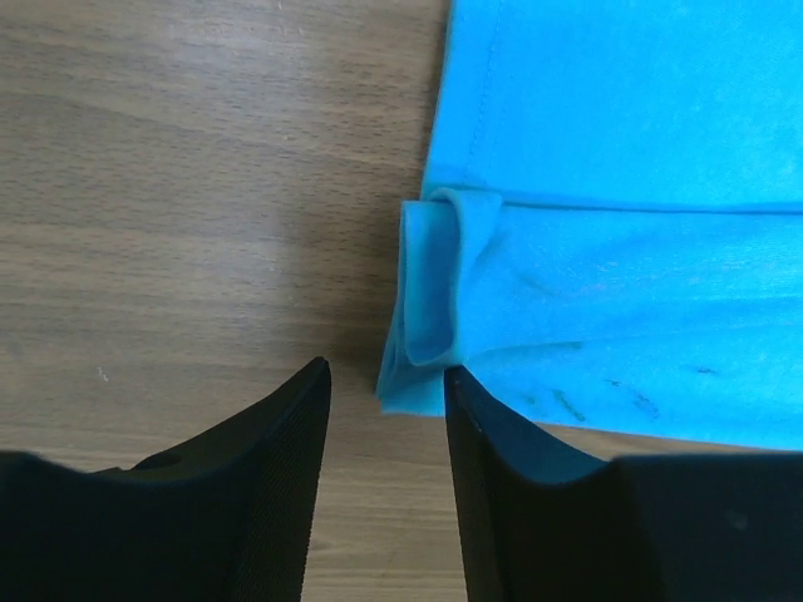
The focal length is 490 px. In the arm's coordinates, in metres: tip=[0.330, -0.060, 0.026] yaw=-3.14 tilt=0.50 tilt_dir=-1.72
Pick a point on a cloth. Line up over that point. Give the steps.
Cloth: pixel (600, 256)
Going straight down, the gripper lands at: (383, 361)
Gap right in the picture ≈ 0.066 m
Gap up in the picture ≈ 0.032 m
Picture right, in the arm's axes = (cos(yaw), sin(yaw)) = (cos(-3.14), sin(-3.14)) = (-1.000, -0.002)
Picture up, in the arm's axes = (-sin(yaw), cos(yaw)) = (0.002, -1.000)
Move = gap right × picture right + gap up × picture up = 0.066 × (-1.000, -0.002) + 0.032 × (0.002, -1.000) = (-0.066, -0.032) m
New position = tip + move = (0.330, -0.060) + (-0.066, -0.032) = (0.264, -0.092) m
Distance to move = √((-0.066)² + (-0.032)²) = 0.073 m
Lined up before moving (within 0.02 m)? 0.073 ≥ 0.02, so no
